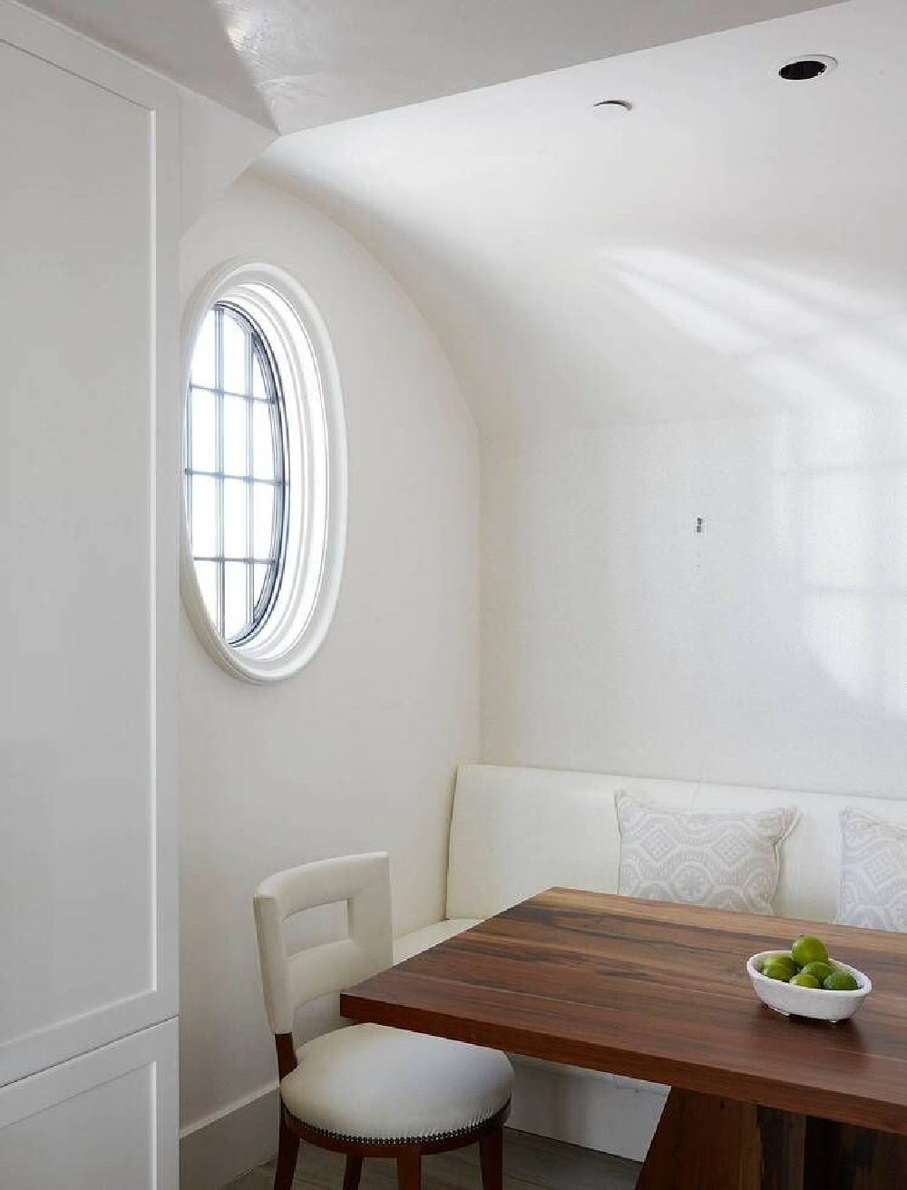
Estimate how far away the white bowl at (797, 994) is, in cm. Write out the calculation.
Endpoints: (747, 975), (871, 991)
Physical span ≈ 22.0 cm
Apparent span = √((871 − 747)² + (991 − 975)²) = 125 px
Focal length ≈ 1200 px
Depth = focal length × physical span ÷ apparent span = 1200 × 22.0 ÷ 125 = 211.2 cm
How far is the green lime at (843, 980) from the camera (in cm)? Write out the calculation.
Endpoints: (823, 983), (858, 983)
Physical span ≈ 6.3 cm
Apparent span = 858 − 823 = 35 px
Depth = focal length × physical span ÷ apparent span = 1200 × 6.3 ÷ 35 = 216.0 cm
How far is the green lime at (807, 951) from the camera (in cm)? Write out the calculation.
Endpoints: (790, 951), (827, 951)
Physical span ≈ 6.7 cm
Apparent span = 827 − 790 = 37 px
Depth = focal length × physical span ÷ apparent span = 1200 × 6.7 ÷ 37 = 217.3 cm
